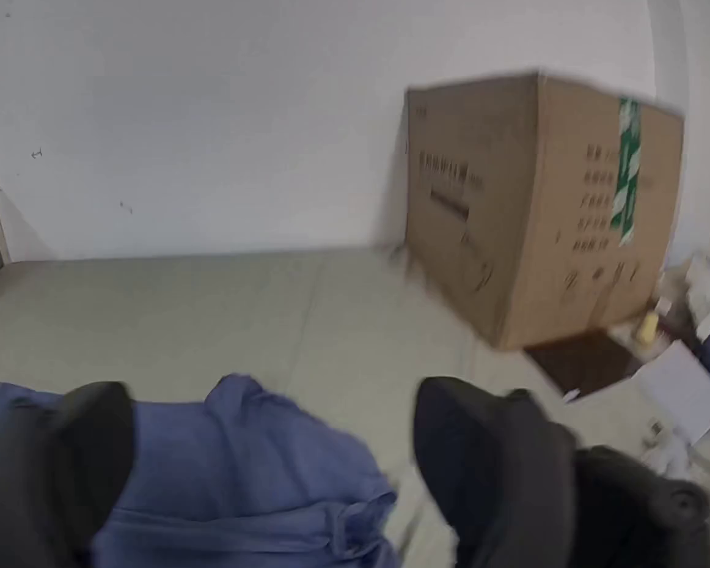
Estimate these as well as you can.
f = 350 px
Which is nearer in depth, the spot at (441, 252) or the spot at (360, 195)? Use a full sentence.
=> Comparing the spot at (441, 252) with the spot at (360, 195), the nearer to the camera is the spot at (441, 252).
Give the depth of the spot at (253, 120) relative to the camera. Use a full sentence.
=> The spot at (253, 120) appears at a camera distance of 89.2 centimeters.
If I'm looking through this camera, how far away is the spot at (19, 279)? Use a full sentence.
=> From the viewpoint of this photo, the spot at (19, 279) is 70.9 centimeters away.
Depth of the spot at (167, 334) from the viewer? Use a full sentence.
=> The spot at (167, 334) sits 61.2 centimeters from the camera.
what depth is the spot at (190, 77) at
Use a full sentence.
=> The spot at (190, 77) sits 79.0 centimeters from the camera.
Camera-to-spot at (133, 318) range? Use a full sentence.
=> The distance between the lens and the spot at (133, 318) is 64.4 centimeters.
